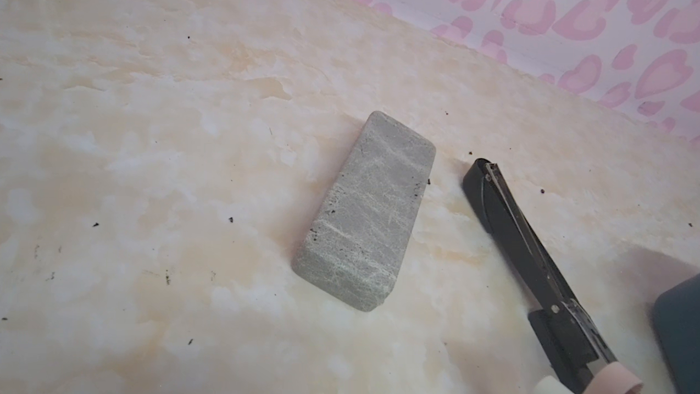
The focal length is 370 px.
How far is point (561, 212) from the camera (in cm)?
39.7
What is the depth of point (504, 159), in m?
0.412
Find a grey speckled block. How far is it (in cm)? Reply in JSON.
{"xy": [353, 248], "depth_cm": 23.8}
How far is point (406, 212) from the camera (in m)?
0.270
